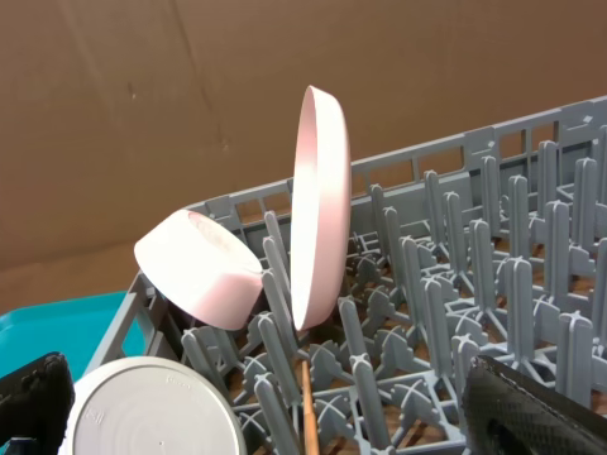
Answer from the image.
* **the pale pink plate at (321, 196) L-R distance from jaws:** right: 1.2 in
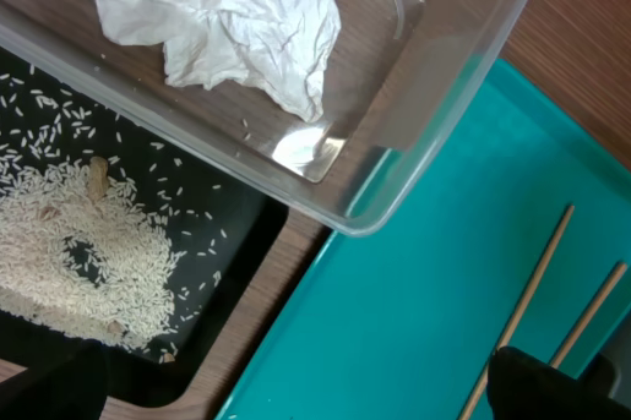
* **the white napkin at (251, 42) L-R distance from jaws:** left: 1.2 in
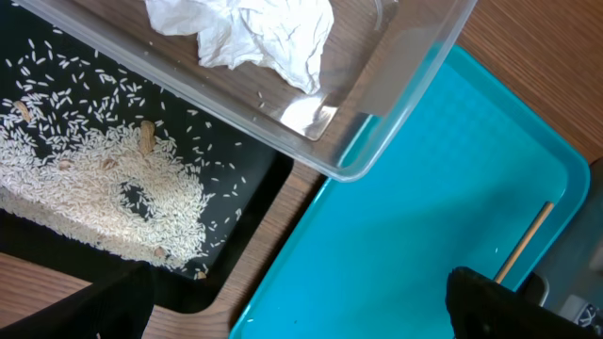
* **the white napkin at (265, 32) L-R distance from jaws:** left: 1.2 in
